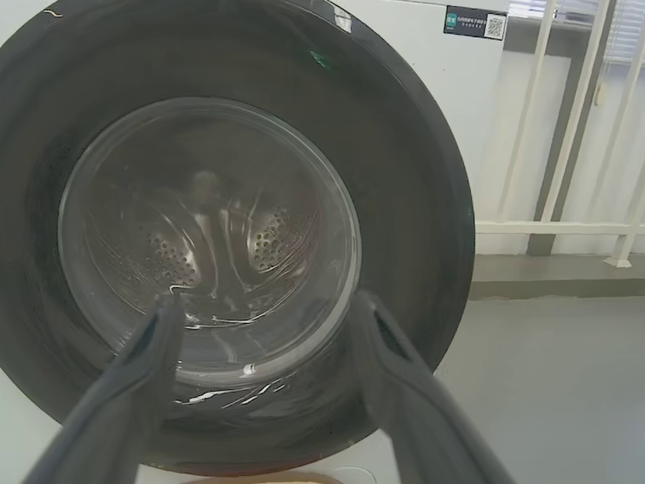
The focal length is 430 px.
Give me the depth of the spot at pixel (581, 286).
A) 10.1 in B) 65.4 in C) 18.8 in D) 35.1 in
B

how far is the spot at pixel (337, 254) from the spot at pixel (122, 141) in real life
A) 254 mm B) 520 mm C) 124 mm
A

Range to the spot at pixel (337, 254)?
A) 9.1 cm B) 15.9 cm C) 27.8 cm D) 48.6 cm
D

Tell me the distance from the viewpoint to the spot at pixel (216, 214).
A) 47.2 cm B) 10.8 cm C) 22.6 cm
A

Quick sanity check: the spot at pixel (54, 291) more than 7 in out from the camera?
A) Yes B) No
A

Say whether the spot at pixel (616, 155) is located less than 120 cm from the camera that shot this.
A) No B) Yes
A

